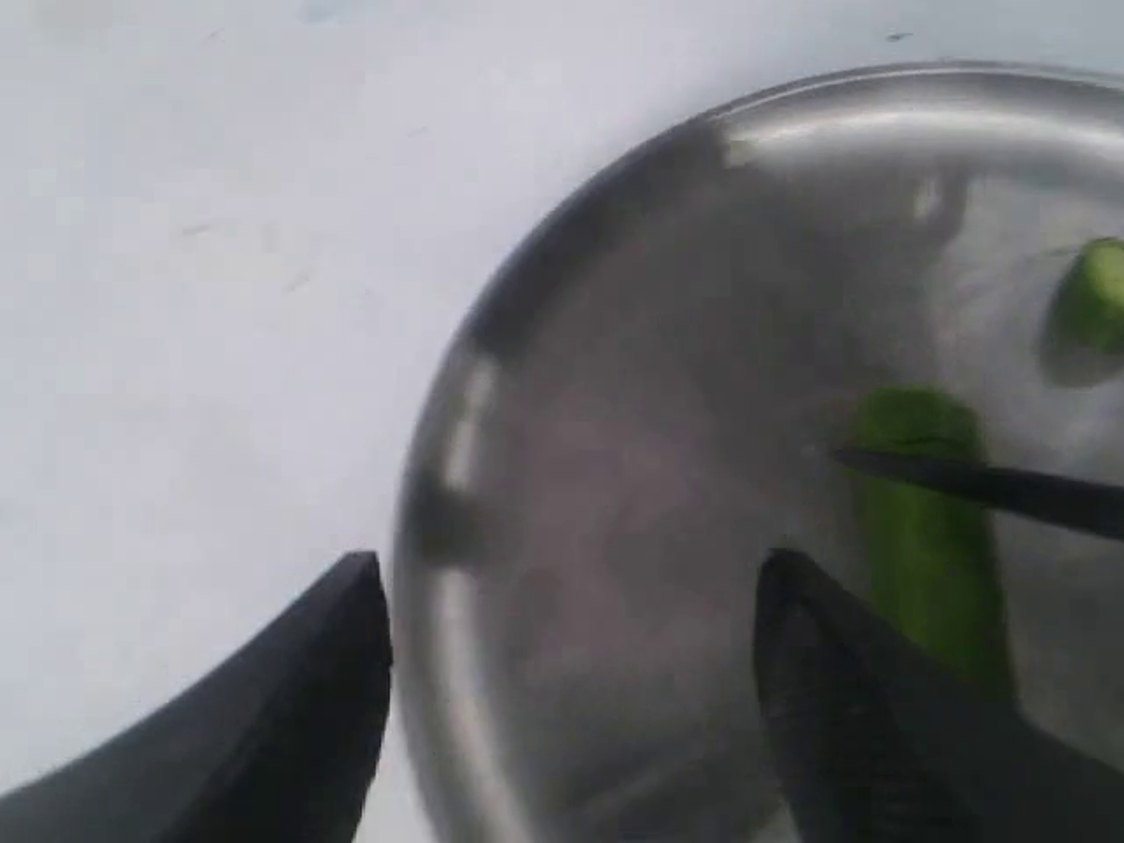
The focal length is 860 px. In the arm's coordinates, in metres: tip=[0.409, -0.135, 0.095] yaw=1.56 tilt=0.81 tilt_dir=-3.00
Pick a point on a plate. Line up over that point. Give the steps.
Plate: pixel (615, 441)
Going straight down, the gripper lands at: (623, 676)
Offset right in the picture ≈ 0.000 m
Offset up in the picture ≈ 0.052 m
Picture right, in the arm's axes = (cos(yaw), sin(yaw)) = (cos(1.56), sin(1.56)) = (0.011, 1.000)
Picture up, in the arm's axes = (-sin(yaw), cos(yaw)) = (-1.000, 0.011)
Move = offset right * picture right + offset up * picture up = 0.000 * (0.011, 1.000) + 0.052 * (-1.000, 0.011) = (-0.052, 0.001) m
Target = tip + move = (0.409, -0.135) + (-0.052, 0.001) = (0.357, -0.134) m
Distance to move = sqrt((-0.052)^2 + 0.001^2) = 0.052 m
Lined up before the move (within 0.02 m)? 0.052 >= 0.02, so no
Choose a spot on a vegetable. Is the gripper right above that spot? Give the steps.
Vegetable: pixel (922, 529)
Going straight down, the gripper lands at: (623, 676)
Offset right in the picture ≈ 0.066 m
Offset up in the picture ≈ 0.029 m
Picture right, in the arm's axes = (cos(yaw), sin(yaw)) = (cos(1.56), sin(1.56)) = (0.011, 1.000)
Picture up, in the arm's axes = (-sin(yaw), cos(yaw)) = (-1.000, 0.011)
Move = offset right * picture right + offset up * picture up = 0.066 * (0.011, 1.000) + 0.029 * (-1.000, 0.011) = (-0.028, 0.066) m
Target = tip + move = (0.409, -0.135) + (-0.028, 0.066) = (0.381, -0.069) m
Distance to move = sqrt((-0.028)^2 + 0.066^2) = 0.072 m
Lined up (within 0.02 m)? 0.072 >= 0.02, so no
